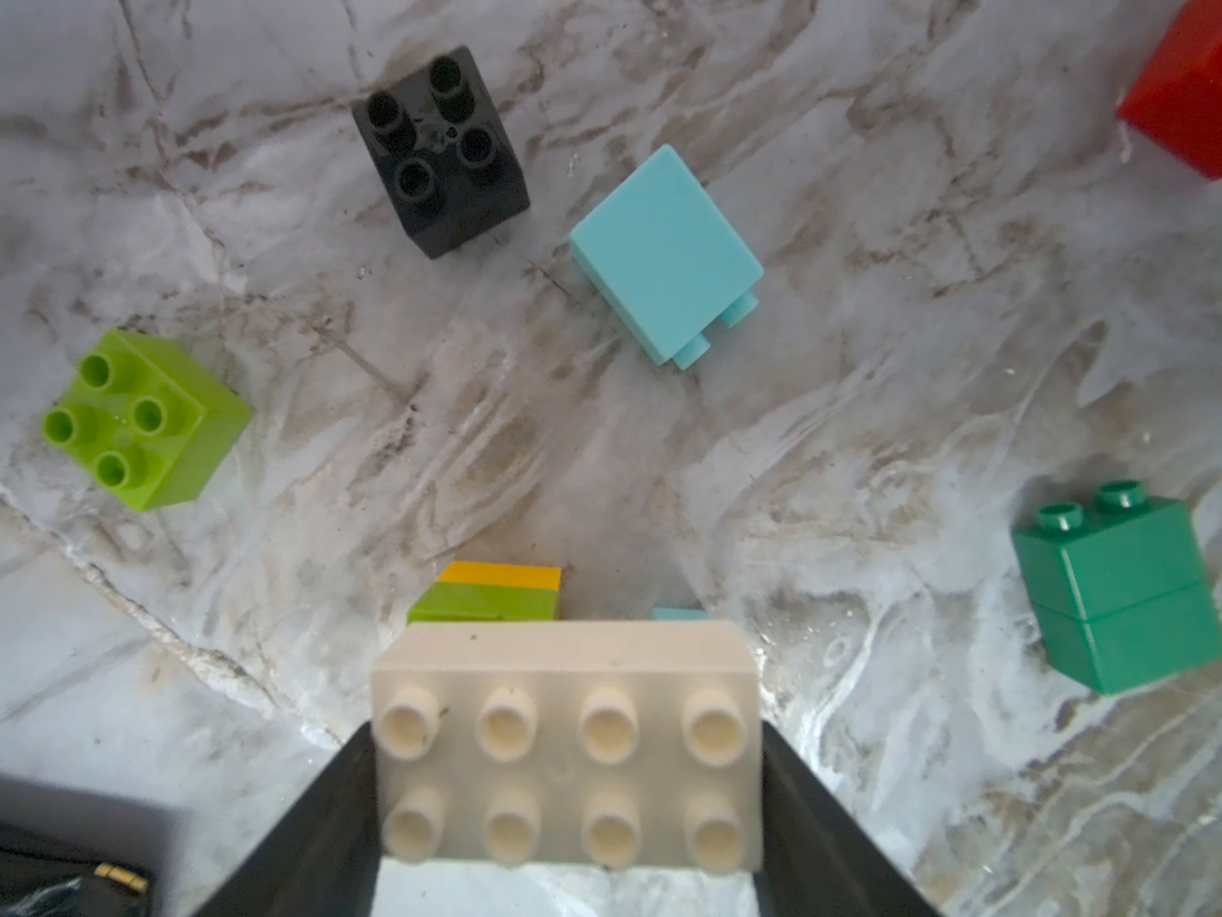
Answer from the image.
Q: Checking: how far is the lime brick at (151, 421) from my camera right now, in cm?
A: I'd estimate 12.7 cm.
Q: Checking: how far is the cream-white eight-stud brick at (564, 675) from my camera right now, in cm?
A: I'd estimate 8.2 cm.
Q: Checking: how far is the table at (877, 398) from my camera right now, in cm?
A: I'd estimate 14.1 cm.
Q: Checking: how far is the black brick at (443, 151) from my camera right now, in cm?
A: I'd estimate 12.3 cm.
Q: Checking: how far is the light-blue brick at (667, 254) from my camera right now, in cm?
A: I'd estimate 12.6 cm.
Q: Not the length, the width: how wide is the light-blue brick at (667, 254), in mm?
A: 34 mm wide.
